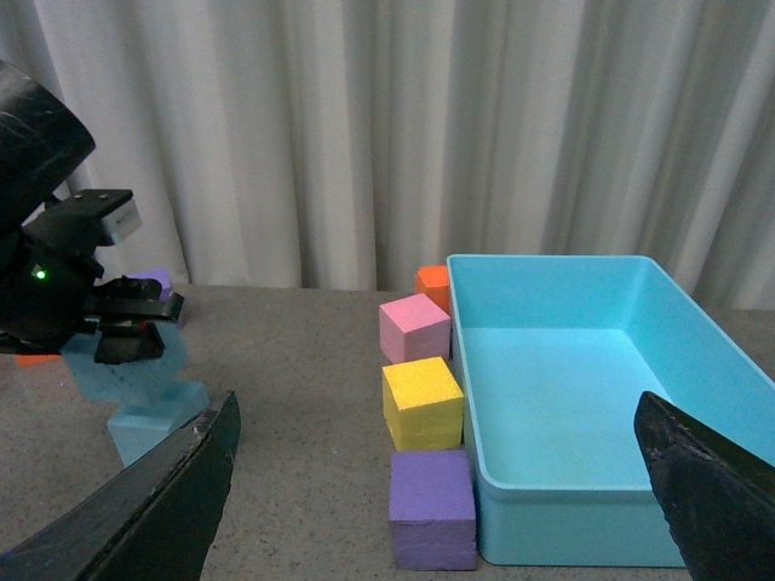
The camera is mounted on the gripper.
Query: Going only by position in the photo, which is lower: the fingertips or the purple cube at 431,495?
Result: the purple cube at 431,495
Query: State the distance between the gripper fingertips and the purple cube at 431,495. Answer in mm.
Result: 257
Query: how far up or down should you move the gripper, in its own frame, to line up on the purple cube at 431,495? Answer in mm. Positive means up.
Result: -214
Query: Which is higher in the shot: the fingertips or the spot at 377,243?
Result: the spot at 377,243
